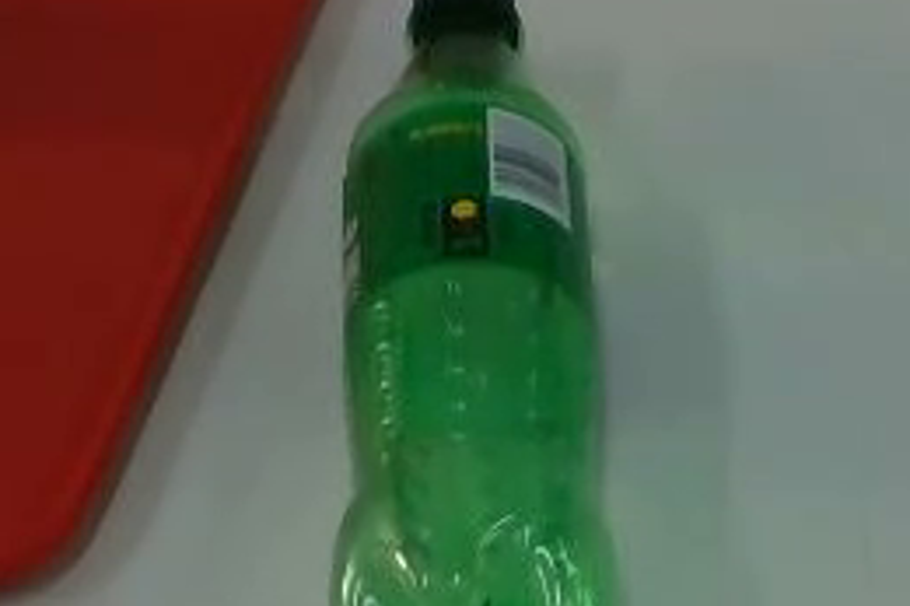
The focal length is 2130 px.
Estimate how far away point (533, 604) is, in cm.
46.7
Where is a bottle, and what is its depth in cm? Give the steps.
Position in the image: (474, 586)
Opposite edges: (348, 350), (596, 350)
Apparent size = 596 − 348 = 248 px
True size ≈ 5.7 cm
Distance = focal length × true size / apparent size = 2130 × 5.7 / 248 = 49.0 cm
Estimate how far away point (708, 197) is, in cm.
59.2
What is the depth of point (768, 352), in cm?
55.1
